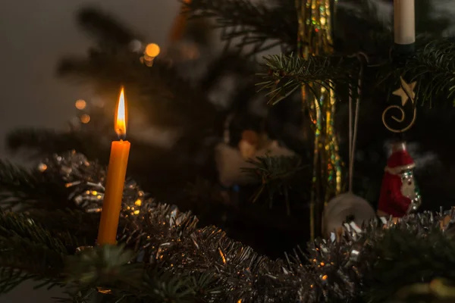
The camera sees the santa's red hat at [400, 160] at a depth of 50.5 centimetres.
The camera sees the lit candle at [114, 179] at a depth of 45.2 centimetres.
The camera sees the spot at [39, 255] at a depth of 41.3 centimetres.
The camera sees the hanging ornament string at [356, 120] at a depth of 52.9 centimetres.
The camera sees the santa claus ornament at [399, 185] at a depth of 50.2 centimetres.
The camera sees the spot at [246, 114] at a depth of 70.6 centimetres.
